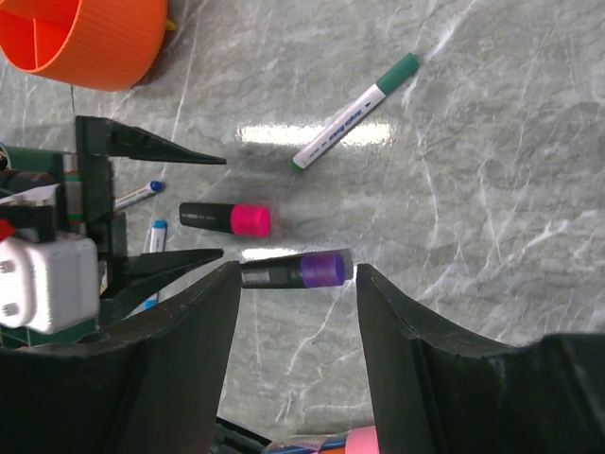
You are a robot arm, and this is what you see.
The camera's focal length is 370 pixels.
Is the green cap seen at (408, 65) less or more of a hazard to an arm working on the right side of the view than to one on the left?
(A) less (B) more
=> (B)
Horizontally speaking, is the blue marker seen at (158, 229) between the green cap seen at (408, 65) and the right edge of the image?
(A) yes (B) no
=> (B)
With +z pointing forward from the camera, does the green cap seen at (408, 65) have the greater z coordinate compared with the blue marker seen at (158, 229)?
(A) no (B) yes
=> (A)
